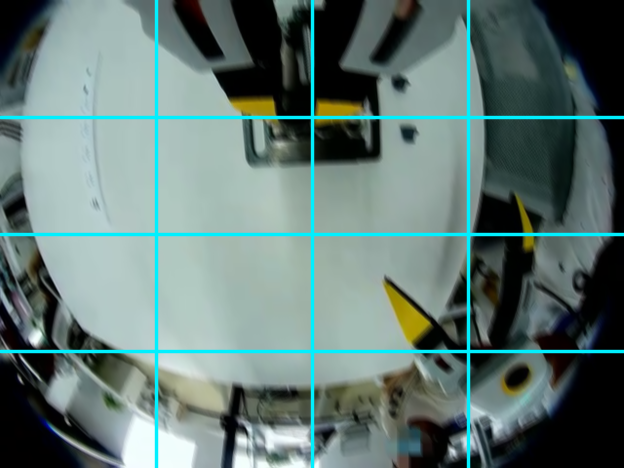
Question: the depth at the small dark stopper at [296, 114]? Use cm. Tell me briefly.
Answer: 11.5 centimeters, roughly.

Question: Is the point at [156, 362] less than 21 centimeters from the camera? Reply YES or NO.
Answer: NO

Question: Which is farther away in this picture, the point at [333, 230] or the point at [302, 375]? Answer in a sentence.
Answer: The point at [302, 375] is the more distant one.

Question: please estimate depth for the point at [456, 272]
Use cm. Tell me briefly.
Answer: 26.9 centimeters or so.

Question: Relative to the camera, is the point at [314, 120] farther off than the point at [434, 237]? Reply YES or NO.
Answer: NO

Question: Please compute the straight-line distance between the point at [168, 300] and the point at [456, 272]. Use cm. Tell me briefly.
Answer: Close to 48.3 centimeters.

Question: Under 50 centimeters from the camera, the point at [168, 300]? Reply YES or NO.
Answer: YES

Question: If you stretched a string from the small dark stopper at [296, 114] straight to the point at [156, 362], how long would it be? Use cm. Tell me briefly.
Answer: Around 67.7 centimeters, point to point.

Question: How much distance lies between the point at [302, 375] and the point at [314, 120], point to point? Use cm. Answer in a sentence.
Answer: It comes to 47.4 centimeters.

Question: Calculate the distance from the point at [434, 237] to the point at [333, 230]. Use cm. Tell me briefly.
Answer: About 14.9 centimeters.

